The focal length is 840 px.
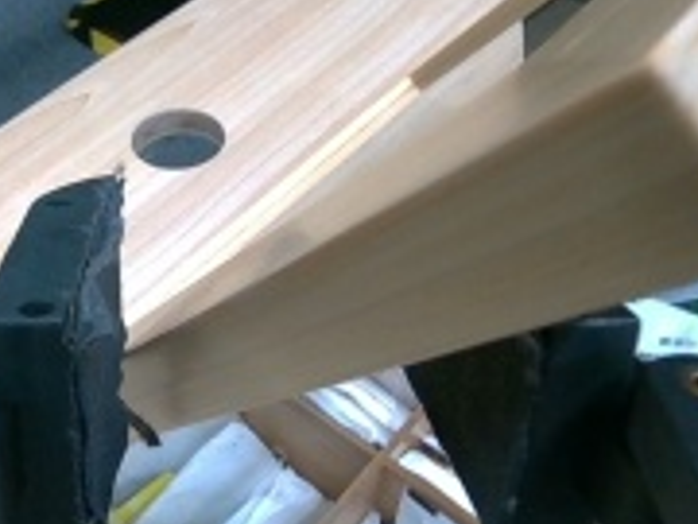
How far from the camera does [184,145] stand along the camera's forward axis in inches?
17.29

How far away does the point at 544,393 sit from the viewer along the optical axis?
8.3 centimetres

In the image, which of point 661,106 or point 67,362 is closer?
point 661,106

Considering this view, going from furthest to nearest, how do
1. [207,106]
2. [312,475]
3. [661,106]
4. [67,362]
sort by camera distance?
[207,106], [312,475], [67,362], [661,106]

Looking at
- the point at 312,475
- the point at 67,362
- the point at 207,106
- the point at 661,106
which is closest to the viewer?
the point at 661,106

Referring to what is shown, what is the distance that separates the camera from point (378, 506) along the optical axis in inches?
9.87

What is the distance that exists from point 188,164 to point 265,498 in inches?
8.74

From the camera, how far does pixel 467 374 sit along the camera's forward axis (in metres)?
0.095

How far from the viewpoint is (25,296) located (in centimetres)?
7.9

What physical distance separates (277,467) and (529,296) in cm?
21.4

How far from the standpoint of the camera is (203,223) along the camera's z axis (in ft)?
1.316

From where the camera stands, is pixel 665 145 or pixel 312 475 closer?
pixel 665 145

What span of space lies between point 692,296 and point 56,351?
27.2cm

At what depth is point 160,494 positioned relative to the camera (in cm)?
25.3

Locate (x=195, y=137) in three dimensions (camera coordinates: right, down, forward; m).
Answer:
(-0.083, -0.066, 0.444)

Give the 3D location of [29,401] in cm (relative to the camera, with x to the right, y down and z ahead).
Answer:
(-3.1, 1.3, 7.7)

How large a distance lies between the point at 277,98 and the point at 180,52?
0.243 ft

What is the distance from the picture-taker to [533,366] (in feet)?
0.271

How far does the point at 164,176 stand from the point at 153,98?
2.60 inches

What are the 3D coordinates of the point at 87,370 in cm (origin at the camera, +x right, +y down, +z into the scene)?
(-2.7, 1.1, 8.2)

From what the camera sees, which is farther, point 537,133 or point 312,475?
point 312,475

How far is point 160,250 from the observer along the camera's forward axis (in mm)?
387

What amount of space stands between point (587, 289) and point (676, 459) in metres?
0.020
